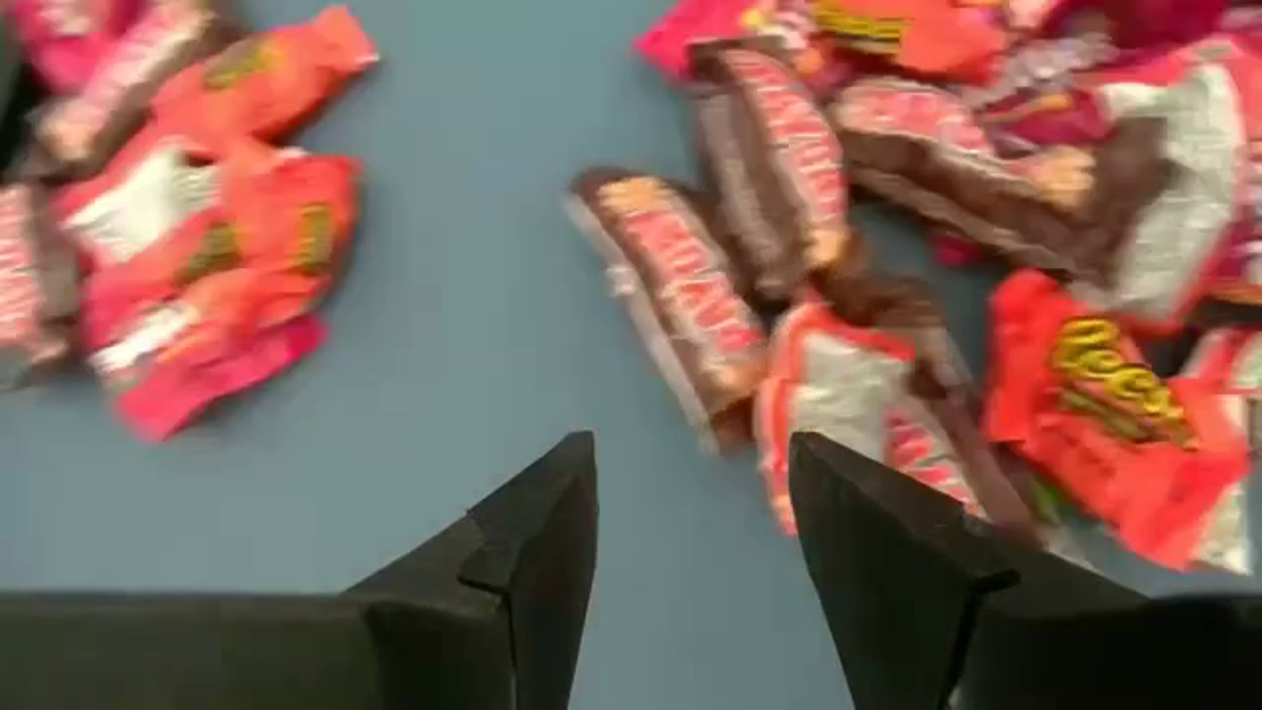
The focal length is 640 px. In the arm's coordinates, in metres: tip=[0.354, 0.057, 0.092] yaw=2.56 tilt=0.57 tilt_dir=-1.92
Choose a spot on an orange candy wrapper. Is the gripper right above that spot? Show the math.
Orange candy wrapper: pixel (247, 91)
Where the gripper would land: (714, 483)
Error right in the image: about -0.163 m
Error up in the image: about 0.139 m
Image right, in the arm's axes = (cos(yaw), sin(yaw)) = (cos(2.56), sin(2.56)) = (-0.836, 0.549)
Image up, in the arm's axes = (-sin(yaw), cos(yaw)) = (-0.549, -0.836)
Move = error right * image right + error up * image up = -0.163 * (-0.836, 0.549) + 0.139 * (-0.549, -0.836) = (0.060, -0.206) m
New position = tip + move = (0.354, 0.057) + (0.060, -0.206) = (0.414, -0.149) m
Length of the move = sqrt(0.060^2 + (-0.206)^2) = 0.215 m
Lined up (within 0.02 m)? 0.215 >= 0.02, so no
